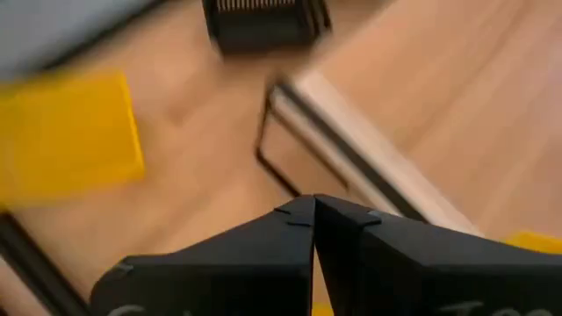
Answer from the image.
Lateral offset, tool tip to the black basket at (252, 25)? Use meters. 0.054 m to the left
If the end effector travels 0.2 m straight along where it's pointed, does it stop short of the black basket? (Y/N) Y
Measure how far the black basket sits above or below the gripper's centerline in the wrist view. Use meters. 0.097 m up
